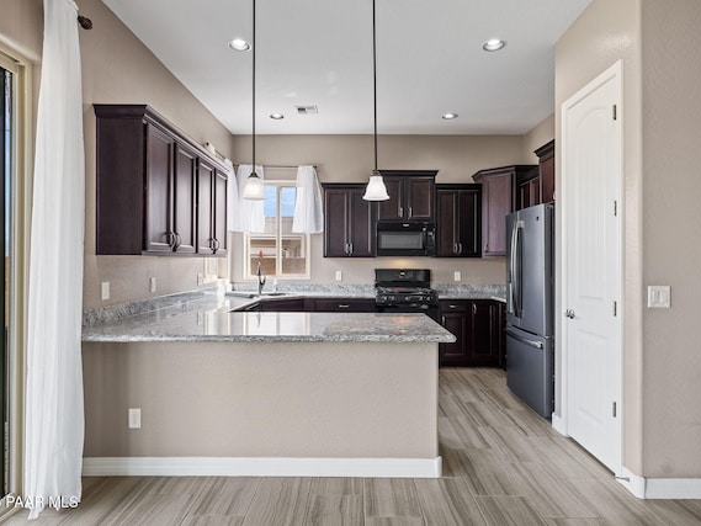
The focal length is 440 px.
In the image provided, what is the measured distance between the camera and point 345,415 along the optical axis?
2549 mm

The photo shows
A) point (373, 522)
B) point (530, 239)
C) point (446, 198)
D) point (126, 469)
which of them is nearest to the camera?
point (373, 522)

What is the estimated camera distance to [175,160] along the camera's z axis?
9.96 feet

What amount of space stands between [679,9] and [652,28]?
171 mm

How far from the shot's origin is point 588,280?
285cm

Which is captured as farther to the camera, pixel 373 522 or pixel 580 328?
pixel 580 328

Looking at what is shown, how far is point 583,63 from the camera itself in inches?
115

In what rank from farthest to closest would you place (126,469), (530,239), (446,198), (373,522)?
(446,198), (530,239), (126,469), (373,522)

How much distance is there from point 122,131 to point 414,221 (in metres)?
3.50

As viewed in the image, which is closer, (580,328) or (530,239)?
(580,328)

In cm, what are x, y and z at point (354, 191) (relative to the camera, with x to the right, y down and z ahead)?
(4, -88, 545)

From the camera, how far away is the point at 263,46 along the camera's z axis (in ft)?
11.1

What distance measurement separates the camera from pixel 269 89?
4218 millimetres

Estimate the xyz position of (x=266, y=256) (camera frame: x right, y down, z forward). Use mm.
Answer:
(-1113, -82, 5877)

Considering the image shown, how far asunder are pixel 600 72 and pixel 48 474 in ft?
12.4

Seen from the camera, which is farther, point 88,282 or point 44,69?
point 88,282

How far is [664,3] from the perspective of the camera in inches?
91.8

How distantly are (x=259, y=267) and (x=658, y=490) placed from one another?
4.31 meters

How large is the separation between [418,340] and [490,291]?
12.1 feet

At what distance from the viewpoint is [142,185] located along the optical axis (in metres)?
2.65

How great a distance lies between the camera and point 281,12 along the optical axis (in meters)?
2.95

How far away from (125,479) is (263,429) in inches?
32.5

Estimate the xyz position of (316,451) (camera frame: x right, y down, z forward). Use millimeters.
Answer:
(-199, 1088, 2556)
